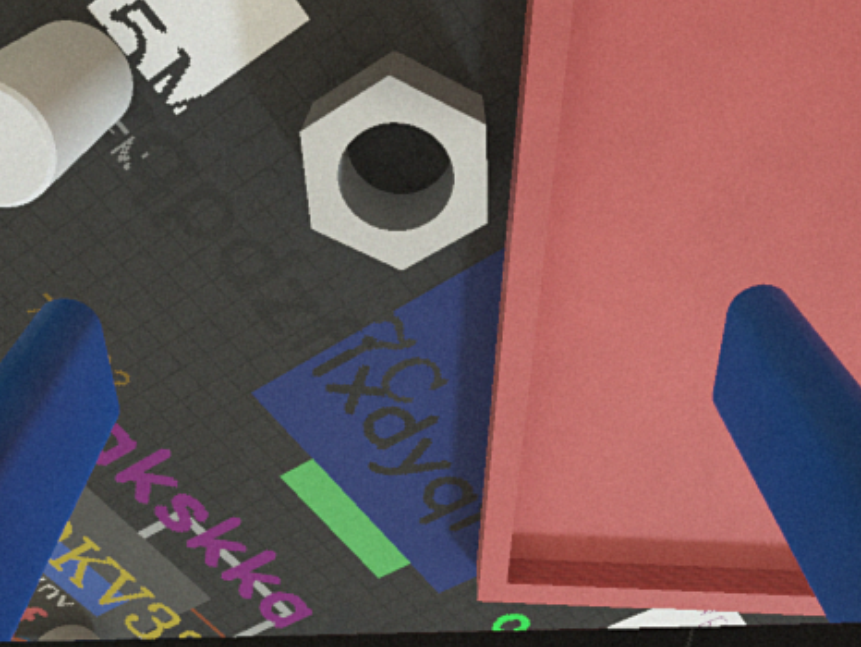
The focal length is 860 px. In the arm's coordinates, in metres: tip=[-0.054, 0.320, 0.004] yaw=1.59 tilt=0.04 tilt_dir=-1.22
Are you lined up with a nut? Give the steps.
Nut: pixel (381, 211)
Spot straight below the gripper: (426, 149)
Offset right in the image ≈ -0.010 m
Offset up in the image ≈ -0.011 m
Image right, in the arm's axes = (cos(yaw), sin(yaw)) = (cos(1.59), sin(1.59)) = (-0.019, 1.000)
Image up, in the arm's axes = (-sin(yaw), cos(yaw)) = (-1.000, -0.019)
Move = offset right * image right + offset up * image up = -0.010 * (-0.019, 1.000) + (-0.011) * (-1.000, -0.019) = (0.011, -0.010) m
Goal = tip + move = (-0.054, 0.320) + (0.011, -0.010) = (-0.043, 0.310) m
Length of the move = sqrt(0.011^2 + (-0.010)^2) = 0.015 m
Lined up (within 0.02 m)? 0.015 < 0.02, so yes
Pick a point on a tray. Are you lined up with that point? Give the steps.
Tray: pixel (734, 158)
Spot straight below the gripper: (426, 149)
Offset right in the image ≈ 0.071 m
Offset up in the image ≈ -0.001 m
Image right, in the arm's axes = (cos(yaw), sin(yaw)) = (cos(1.59), sin(1.59)) = (-0.019, 1.000)
Image up, in the arm's axes = (-sin(yaw), cos(yaw)) = (-1.000, -0.019)
Move = offset right * image right + offset up * image up = 0.071 * (-0.019, 1.000) + (-0.001) * (-1.000, -0.019) = (0.000, 0.071) m
Goal = tip + move = (-0.054, 0.320) + (0.000, 0.071) = (-0.054, 0.391) m
Length of the move = sqrt(0.000^2 + 0.071^2) = 0.071 m
Lined up (within 0.02 m)? 0.071 >= 0.02, so no
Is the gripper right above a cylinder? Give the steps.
Cylinder: pixel (24, 113)
Spot straight below the gripper: (426, 149)
Offset right in the image ≈ -0.070 m
Offset up in the image ≈ 0.023 m
Image right, in the arm's axes = (cos(yaw), sin(yaw)) = (cos(1.59), sin(1.59)) = (-0.019, 1.000)
Image up, in the arm's axes = (-sin(yaw), cos(yaw)) = (-1.000, -0.019)
Move = offset right * image right + offset up * image up = -0.070 * (-0.019, 1.000) + 0.023 * (-1.000, -0.019) = (-0.022, -0.070) m
Goal = tip + move = (-0.054, 0.320) + (-0.022, -0.070) = (-0.076, 0.250) m
Length of the move = sqrt((-0.022)^2 + (-0.070)^2) = 0.073 m
Lined up (within 0.02 m)? 0.073 >= 0.02, so no
